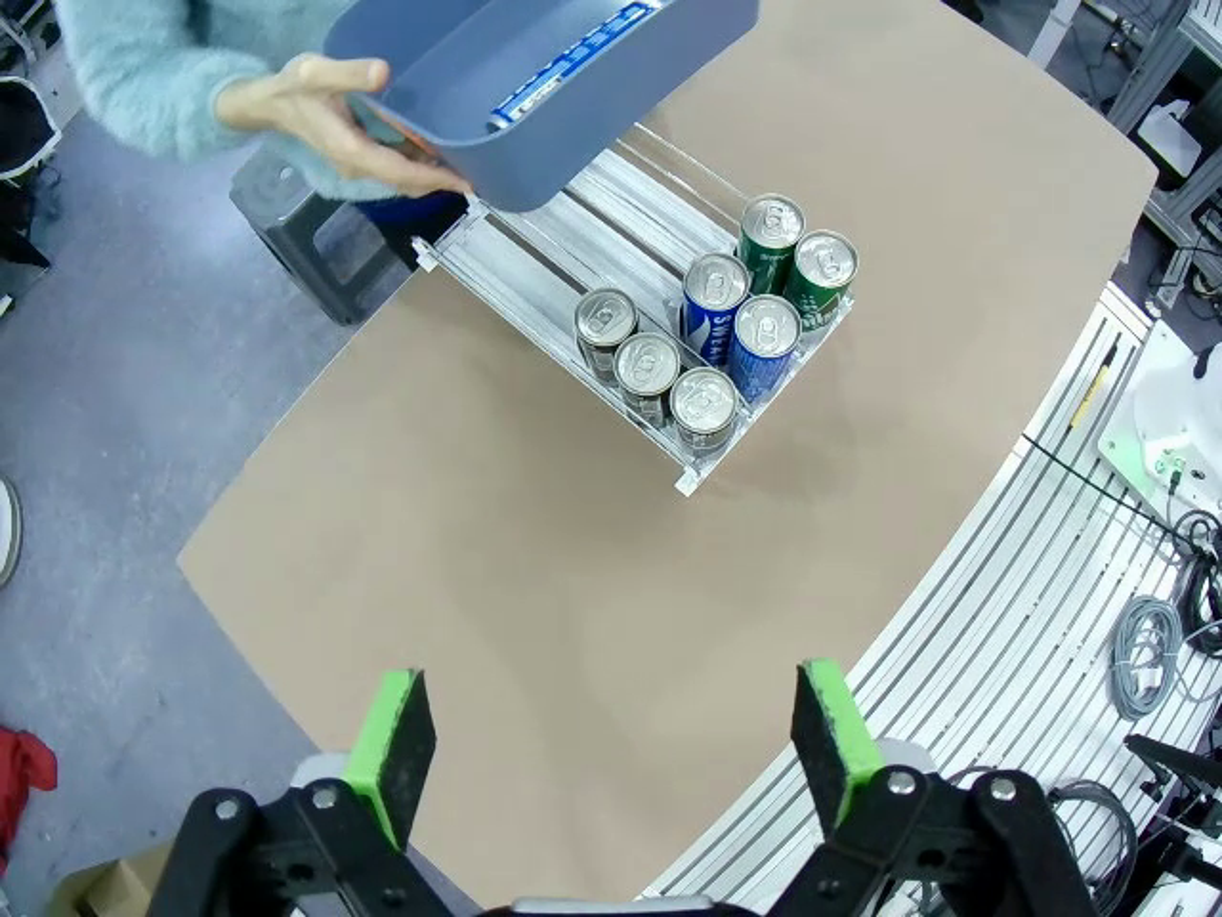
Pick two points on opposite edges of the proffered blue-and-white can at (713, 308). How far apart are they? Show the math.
Physical span ≈ 4.0 cm
Edges: (684, 299), (733, 315)
Apparent span = √((733 − 684)² + (315 − 299)²) = 52 px
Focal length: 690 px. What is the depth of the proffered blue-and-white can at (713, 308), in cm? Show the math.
Distance = focal length × physical span / apparent span = 690 × 4.0 / 52 = 53.1 cm
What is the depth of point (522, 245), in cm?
69.0
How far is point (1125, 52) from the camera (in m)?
1.700
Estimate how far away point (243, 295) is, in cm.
172.1
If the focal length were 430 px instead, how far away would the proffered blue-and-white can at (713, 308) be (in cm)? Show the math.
Distance = focal length × physical span / apparent span = 430 × 4.0 / 52 = 33.1 cm
